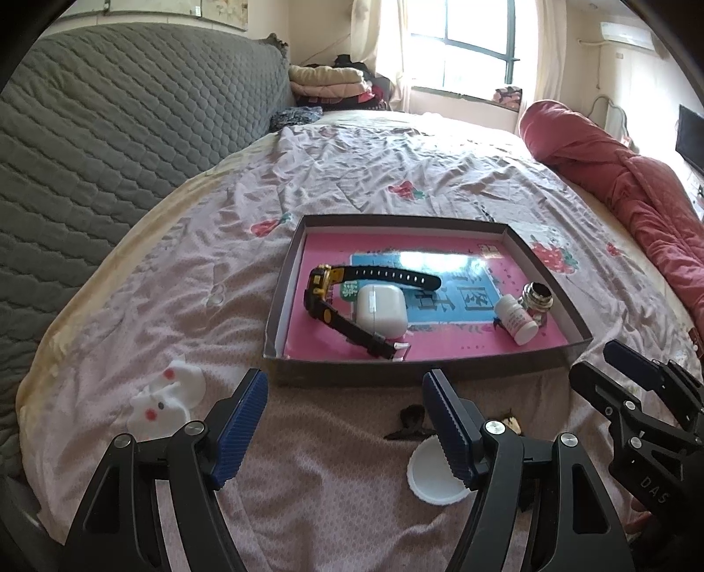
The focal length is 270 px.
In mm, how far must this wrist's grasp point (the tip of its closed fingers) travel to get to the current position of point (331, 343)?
99

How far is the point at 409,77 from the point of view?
1.912 m

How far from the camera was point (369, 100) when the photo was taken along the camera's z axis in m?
1.445

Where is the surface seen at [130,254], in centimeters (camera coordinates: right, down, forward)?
(-34.9, -7.6, 33.0)

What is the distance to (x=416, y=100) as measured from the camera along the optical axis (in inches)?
81.40

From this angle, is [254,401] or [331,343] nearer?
[254,401]

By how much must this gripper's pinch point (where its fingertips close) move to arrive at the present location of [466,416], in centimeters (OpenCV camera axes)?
(4.0, 0.4, -5.1)

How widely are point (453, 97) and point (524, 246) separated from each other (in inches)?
106.91

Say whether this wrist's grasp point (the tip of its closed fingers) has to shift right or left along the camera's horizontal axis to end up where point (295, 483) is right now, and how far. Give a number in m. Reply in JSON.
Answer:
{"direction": "left", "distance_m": 0.035}

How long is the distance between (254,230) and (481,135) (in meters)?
1.186

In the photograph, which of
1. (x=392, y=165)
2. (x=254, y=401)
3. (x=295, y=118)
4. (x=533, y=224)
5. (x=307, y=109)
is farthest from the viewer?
(x=307, y=109)

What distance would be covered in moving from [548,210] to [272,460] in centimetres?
64.8

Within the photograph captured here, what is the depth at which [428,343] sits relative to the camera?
8.91 inches

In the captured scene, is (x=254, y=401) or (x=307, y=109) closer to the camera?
(x=254, y=401)

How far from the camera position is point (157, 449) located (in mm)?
61

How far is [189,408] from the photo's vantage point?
0.176 m

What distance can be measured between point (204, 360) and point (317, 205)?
292mm

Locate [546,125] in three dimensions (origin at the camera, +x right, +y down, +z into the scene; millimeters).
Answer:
(734, -648, 635)

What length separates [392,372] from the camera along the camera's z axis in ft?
0.613

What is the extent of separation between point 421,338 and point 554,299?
176 mm

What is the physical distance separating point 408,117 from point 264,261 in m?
1.382

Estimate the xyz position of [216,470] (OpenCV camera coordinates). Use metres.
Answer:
(-0.036, 0.047, 0.058)

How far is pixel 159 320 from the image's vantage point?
0.236m

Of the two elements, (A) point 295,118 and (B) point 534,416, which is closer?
(B) point 534,416

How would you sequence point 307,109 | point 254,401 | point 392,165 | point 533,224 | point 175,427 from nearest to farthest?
point 254,401
point 175,427
point 533,224
point 392,165
point 307,109

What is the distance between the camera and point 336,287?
0.280 metres

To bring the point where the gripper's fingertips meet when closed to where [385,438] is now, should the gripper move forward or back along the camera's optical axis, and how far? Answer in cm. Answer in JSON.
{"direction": "forward", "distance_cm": 4.0}
